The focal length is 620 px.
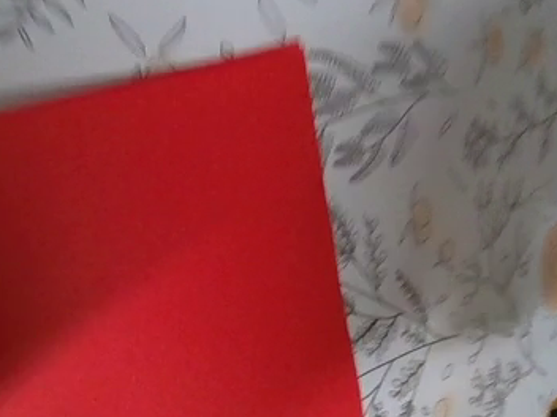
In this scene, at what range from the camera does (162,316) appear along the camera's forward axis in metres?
0.128

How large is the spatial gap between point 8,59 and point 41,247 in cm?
3.3

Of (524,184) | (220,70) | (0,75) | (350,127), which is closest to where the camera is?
(0,75)

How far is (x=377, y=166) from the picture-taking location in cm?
17.8

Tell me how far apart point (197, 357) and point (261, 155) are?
0.161 feet

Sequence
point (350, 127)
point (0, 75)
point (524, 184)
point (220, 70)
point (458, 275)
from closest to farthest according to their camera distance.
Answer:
point (0, 75)
point (220, 70)
point (350, 127)
point (458, 275)
point (524, 184)

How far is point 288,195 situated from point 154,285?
43 millimetres

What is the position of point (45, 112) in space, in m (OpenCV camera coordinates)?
(-0.042, -0.017, 0.109)

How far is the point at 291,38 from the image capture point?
0.498 ft

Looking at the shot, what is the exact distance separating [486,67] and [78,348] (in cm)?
16.5

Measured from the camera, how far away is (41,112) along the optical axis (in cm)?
10.8

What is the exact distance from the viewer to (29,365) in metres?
0.108

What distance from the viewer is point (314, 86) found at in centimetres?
15.8

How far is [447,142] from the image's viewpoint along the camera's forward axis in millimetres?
202

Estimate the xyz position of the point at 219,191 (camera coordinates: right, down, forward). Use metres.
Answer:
(-0.013, -0.004, 0.138)

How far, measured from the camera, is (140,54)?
4.81 inches

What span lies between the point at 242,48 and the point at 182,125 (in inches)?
0.97

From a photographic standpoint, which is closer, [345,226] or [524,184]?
[345,226]

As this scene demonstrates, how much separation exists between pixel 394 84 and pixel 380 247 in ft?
0.152

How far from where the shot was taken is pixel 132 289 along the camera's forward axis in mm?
123

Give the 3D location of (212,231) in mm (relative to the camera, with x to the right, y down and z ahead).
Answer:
(-15, 5, 137)

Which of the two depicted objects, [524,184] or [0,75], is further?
[524,184]

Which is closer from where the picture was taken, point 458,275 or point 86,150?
point 86,150
